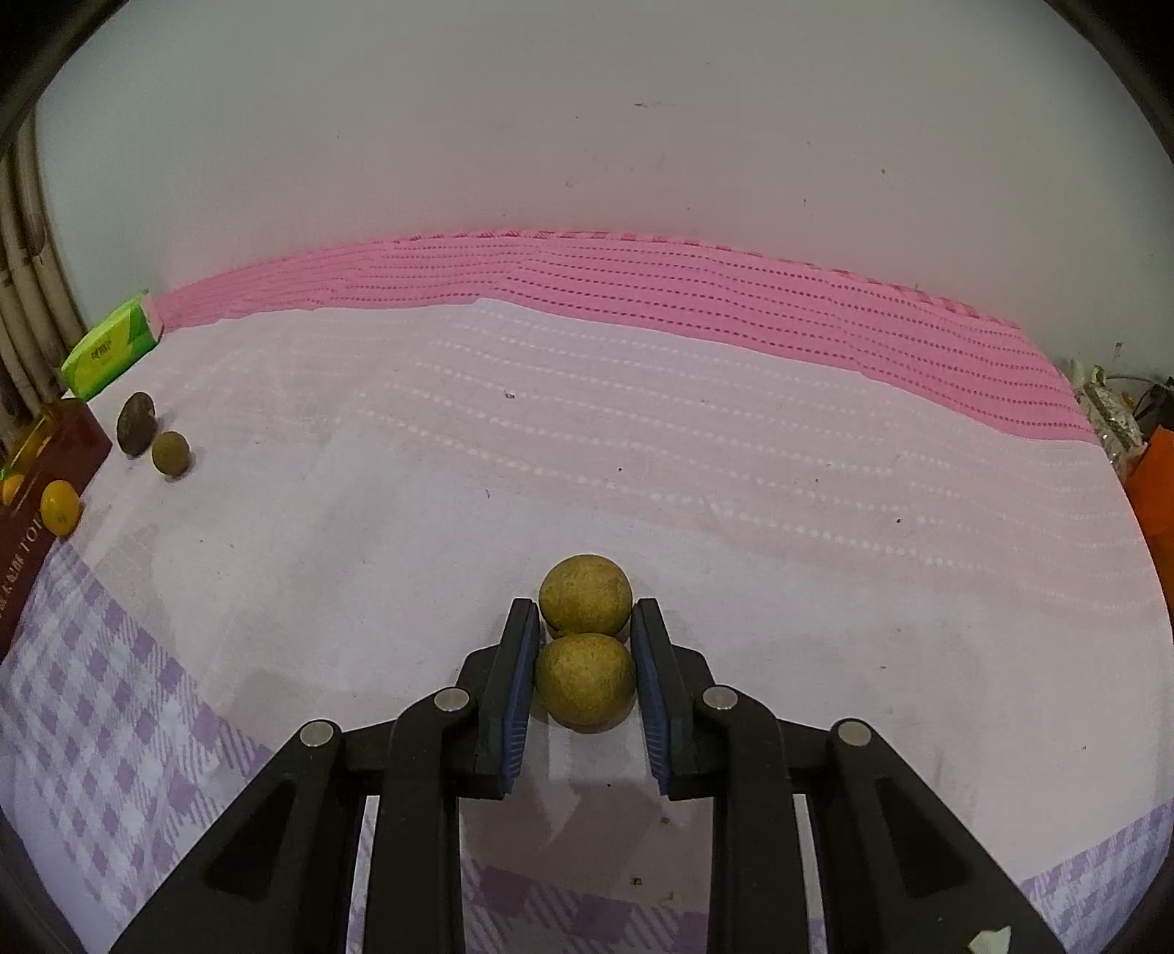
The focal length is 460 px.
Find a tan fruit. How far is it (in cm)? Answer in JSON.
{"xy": [585, 594], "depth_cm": 10.8}
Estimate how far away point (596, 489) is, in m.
0.160
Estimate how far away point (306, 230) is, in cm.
37.3
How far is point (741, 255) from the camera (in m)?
0.295
